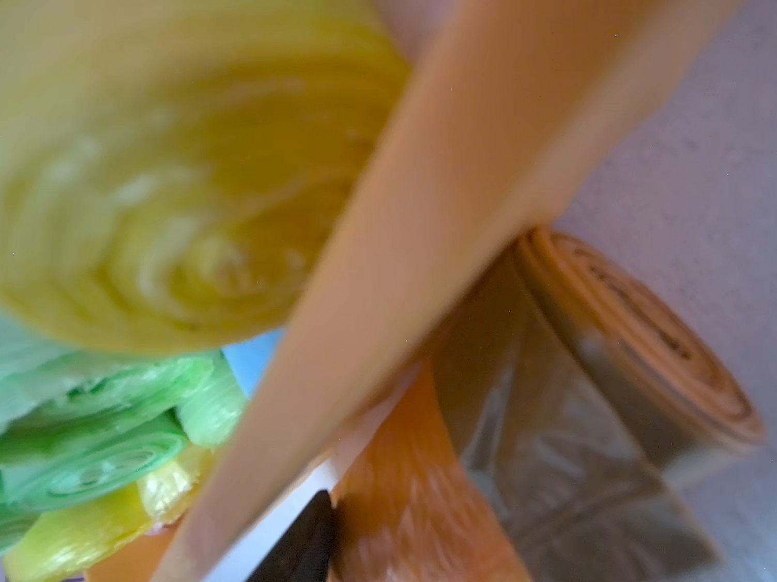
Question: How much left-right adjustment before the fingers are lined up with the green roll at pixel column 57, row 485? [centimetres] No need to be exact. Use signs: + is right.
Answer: -12

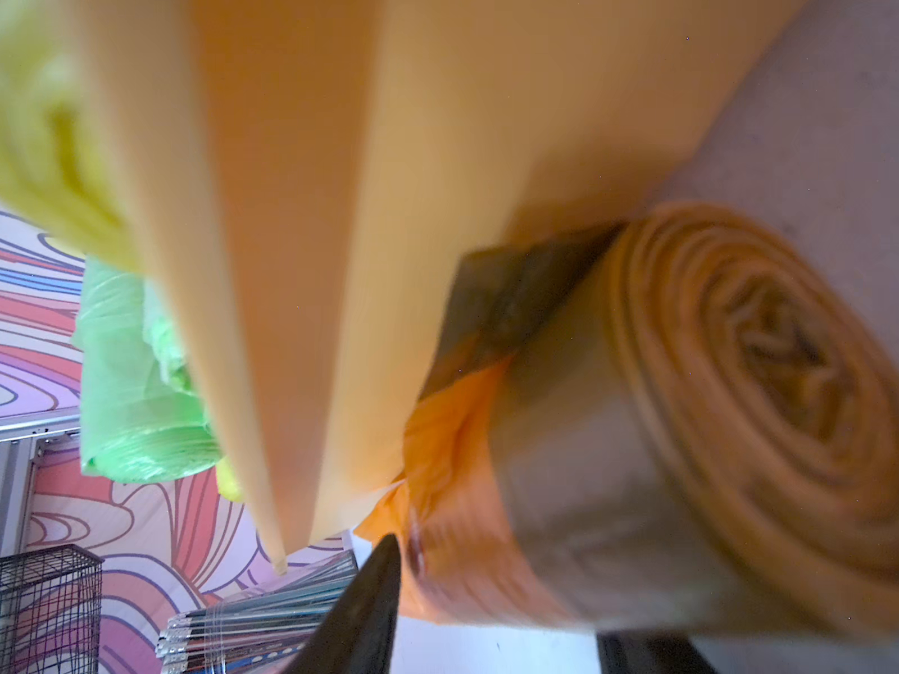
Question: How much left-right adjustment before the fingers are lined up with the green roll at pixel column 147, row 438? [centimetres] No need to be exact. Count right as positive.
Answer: -13

